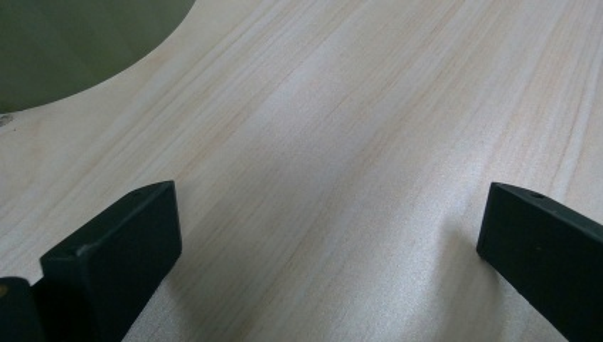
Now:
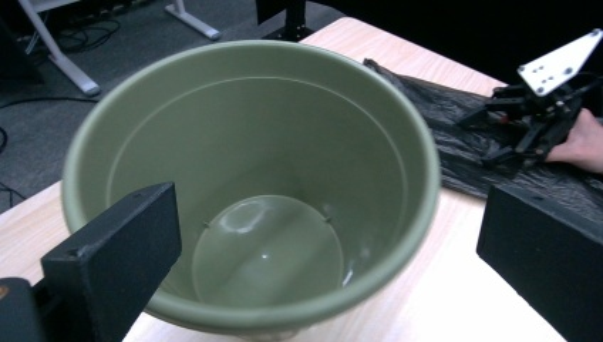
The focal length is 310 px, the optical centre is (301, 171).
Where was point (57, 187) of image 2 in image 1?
out of view
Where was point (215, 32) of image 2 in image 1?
out of view
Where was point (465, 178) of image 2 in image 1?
out of view
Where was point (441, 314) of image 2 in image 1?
[415, 46]
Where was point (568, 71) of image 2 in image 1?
out of view
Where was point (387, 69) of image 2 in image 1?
out of view
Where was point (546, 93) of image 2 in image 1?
out of view
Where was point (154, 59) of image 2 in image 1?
out of view
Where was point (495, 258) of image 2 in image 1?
on the gripper
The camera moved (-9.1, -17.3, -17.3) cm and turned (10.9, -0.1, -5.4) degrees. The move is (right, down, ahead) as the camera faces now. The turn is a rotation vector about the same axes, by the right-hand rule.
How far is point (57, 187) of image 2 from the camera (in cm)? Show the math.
Match in image 1: out of view, so can't triangulate
Estimated depth ≈ 39.1 cm
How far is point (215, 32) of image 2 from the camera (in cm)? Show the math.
Match in image 1: out of view, so can't triangulate
Estimated depth ≈ 180.6 cm
